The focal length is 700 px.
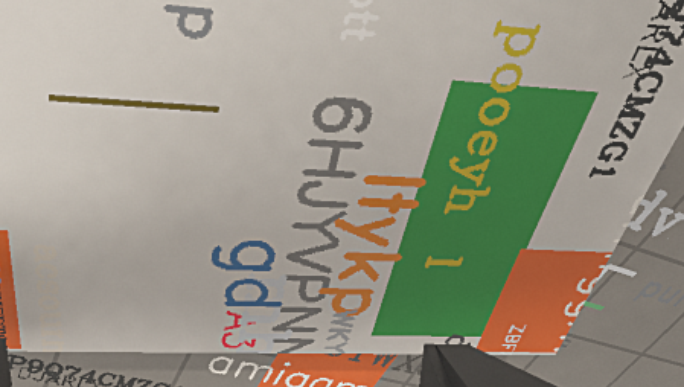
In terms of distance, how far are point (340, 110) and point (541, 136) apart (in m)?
0.044

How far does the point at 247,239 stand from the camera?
0.152 meters

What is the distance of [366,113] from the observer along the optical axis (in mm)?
140

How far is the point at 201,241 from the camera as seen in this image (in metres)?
0.150

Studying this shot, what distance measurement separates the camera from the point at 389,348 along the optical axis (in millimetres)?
181

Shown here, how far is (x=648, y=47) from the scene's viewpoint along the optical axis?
144 millimetres

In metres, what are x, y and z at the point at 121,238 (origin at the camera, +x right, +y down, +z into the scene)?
(-0.047, 0.010, 0.145)

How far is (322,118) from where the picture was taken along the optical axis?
138 mm

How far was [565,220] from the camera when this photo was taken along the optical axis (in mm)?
167

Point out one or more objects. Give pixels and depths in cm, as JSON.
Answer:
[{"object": "book", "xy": [165, 99], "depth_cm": 12.9}]

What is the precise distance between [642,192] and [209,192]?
0.321ft

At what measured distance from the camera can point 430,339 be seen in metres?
0.182

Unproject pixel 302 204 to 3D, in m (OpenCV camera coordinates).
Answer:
(-0.009, 0.003, 0.149)
